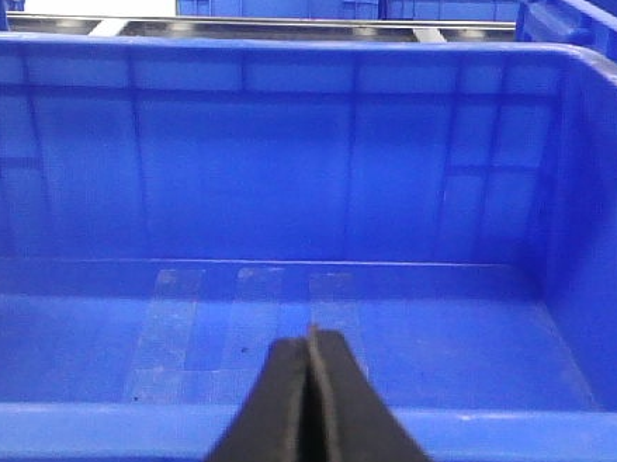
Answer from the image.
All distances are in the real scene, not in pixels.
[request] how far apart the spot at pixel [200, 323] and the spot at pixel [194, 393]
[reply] 58 mm
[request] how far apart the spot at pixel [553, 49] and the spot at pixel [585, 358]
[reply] 180 mm
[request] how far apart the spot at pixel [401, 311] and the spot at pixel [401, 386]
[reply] 65 mm
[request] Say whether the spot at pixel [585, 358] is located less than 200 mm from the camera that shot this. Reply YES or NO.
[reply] NO
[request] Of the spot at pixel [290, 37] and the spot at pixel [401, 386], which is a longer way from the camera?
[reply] the spot at pixel [290, 37]
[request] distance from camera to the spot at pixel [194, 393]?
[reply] 375 mm
